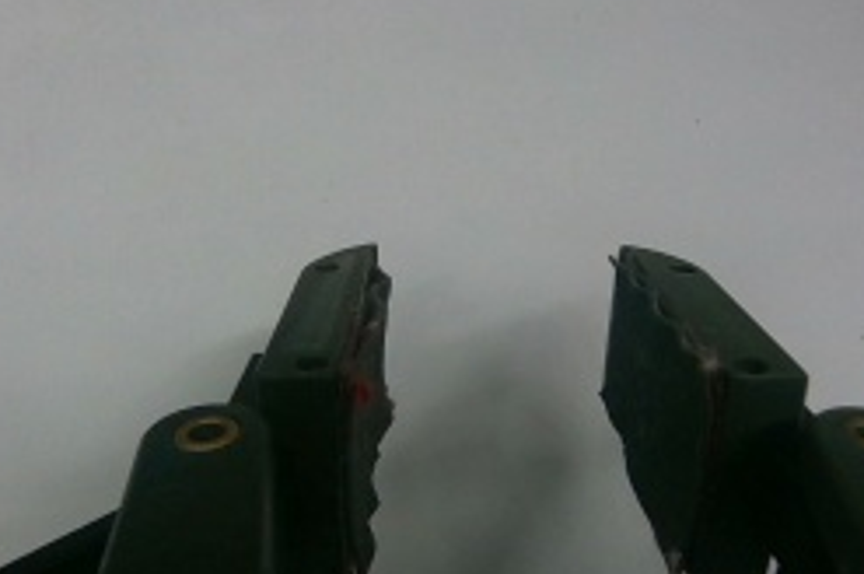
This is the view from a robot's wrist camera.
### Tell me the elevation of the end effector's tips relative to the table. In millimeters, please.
20mm.

